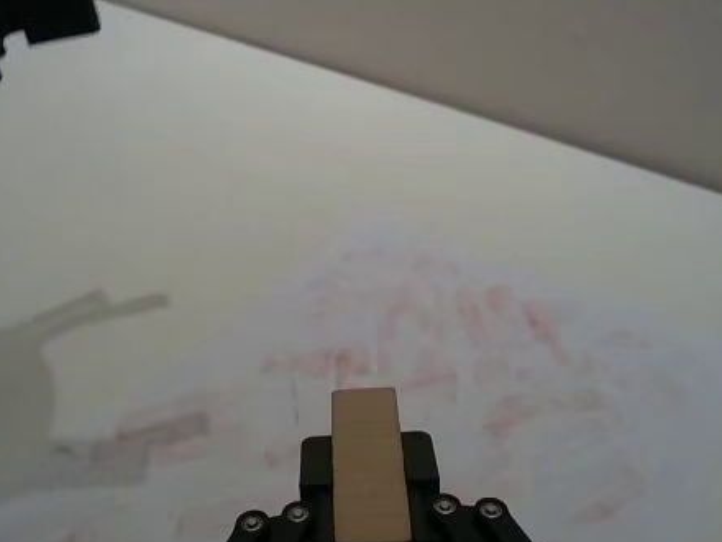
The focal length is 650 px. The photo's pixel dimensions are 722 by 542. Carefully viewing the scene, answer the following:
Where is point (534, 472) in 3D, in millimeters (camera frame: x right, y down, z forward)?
(65, 76, 242)

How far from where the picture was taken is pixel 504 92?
0.469 metres

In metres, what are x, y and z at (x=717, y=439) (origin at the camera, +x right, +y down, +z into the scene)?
(0.143, 0.067, 0.257)

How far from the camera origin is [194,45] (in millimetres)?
589

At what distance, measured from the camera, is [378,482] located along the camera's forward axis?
15.3 centimetres

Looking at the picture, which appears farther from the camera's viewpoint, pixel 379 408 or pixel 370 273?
pixel 370 273

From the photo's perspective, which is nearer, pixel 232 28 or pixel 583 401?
pixel 583 401

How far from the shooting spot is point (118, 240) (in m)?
0.349

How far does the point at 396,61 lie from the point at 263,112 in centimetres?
11.4

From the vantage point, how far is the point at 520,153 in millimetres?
434

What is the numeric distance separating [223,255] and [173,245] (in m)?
0.030

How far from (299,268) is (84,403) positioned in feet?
0.407

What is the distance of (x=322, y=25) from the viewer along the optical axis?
537mm

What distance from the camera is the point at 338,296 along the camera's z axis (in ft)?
1.045

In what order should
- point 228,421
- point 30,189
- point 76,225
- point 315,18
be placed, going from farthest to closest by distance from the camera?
1. point 315,18
2. point 30,189
3. point 76,225
4. point 228,421

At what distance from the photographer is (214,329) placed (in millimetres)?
297

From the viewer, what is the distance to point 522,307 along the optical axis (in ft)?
1.039

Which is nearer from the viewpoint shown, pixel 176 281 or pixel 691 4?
pixel 176 281

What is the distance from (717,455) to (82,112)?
455 mm

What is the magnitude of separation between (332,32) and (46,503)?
42.7cm

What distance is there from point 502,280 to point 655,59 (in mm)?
183

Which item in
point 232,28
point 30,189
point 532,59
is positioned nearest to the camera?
point 30,189

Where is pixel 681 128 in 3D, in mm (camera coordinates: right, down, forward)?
(201, -89, 408)
